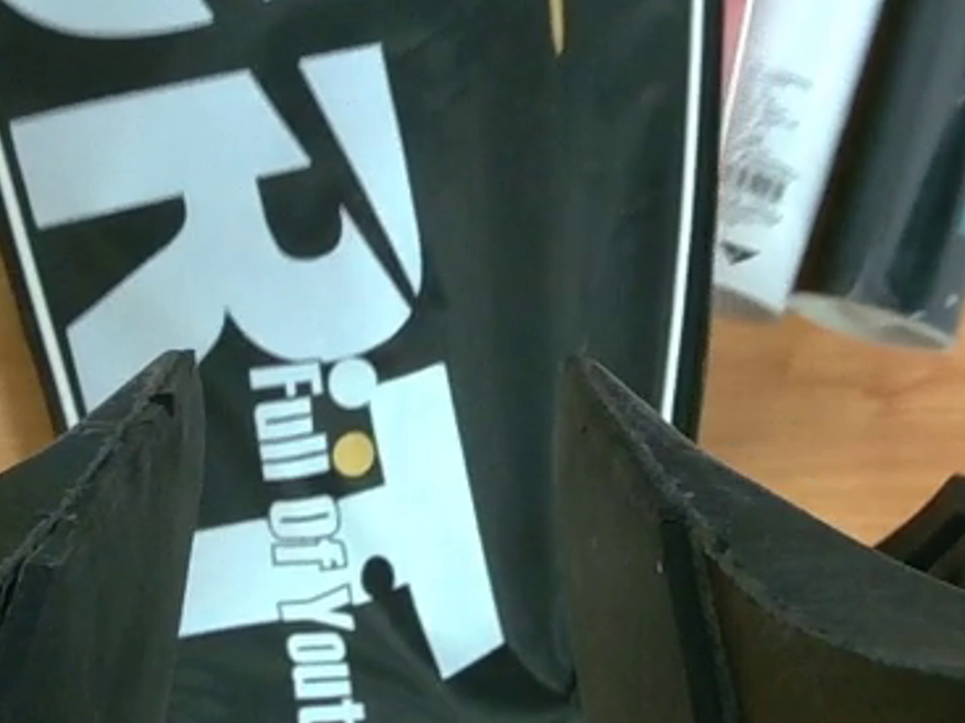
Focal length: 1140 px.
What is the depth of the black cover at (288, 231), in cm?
29.1
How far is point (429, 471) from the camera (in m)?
0.30
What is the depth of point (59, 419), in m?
0.29
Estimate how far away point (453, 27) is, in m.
0.29
